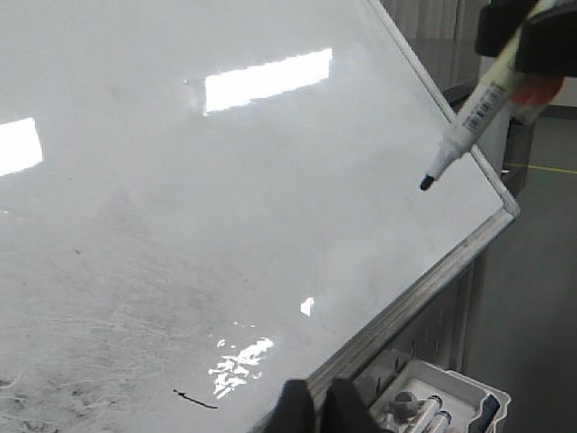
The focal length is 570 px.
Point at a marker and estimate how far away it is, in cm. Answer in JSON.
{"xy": [499, 82], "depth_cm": 26.2}
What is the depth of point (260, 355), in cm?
33.2
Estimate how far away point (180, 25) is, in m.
0.403
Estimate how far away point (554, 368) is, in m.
1.732
